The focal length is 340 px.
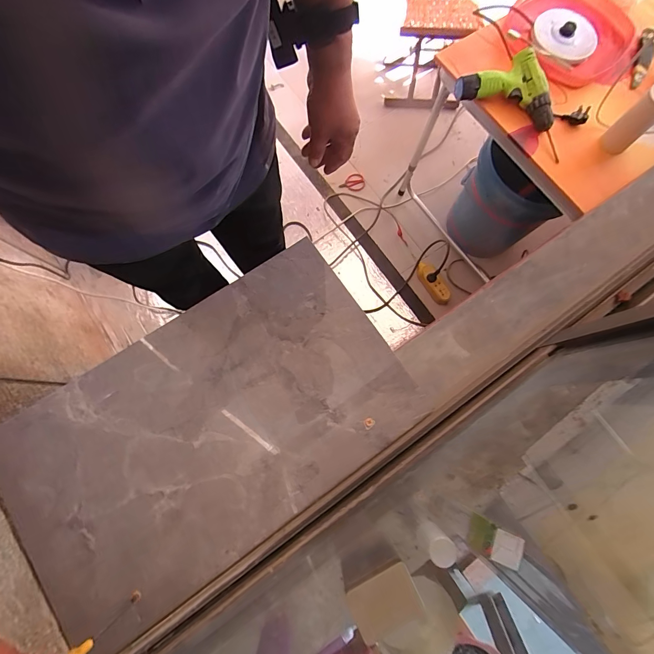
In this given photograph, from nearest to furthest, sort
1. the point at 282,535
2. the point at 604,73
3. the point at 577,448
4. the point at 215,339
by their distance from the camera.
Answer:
the point at 282,535 < the point at 215,339 < the point at 604,73 < the point at 577,448

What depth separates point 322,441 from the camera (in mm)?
523

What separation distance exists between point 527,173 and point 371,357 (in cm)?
62.7

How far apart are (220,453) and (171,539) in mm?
128

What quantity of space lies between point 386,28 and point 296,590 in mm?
1775

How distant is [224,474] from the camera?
506 mm

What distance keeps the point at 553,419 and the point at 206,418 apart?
0.554 metres

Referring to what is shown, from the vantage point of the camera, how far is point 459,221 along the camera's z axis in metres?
1.224

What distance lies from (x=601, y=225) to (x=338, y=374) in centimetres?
60.2

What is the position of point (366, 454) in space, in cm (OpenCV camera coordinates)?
(6.0, 19.4, 51.6)

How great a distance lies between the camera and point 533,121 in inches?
30.37

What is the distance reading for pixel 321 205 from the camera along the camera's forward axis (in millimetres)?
1324

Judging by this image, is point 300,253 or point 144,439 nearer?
point 144,439

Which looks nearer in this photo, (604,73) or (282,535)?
(282,535)

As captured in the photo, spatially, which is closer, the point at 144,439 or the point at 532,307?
the point at 144,439

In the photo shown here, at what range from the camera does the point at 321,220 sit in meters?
1.314

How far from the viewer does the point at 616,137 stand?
87.5 cm

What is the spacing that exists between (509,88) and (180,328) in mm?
898

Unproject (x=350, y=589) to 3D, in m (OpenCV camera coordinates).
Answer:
(0.027, 0.305, 0.393)

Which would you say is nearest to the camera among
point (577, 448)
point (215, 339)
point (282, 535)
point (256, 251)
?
point (282, 535)

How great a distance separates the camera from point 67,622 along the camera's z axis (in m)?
0.456

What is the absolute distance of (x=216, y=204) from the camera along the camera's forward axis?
0.436 meters

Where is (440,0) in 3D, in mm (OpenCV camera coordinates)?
(403, -1154, 1198)
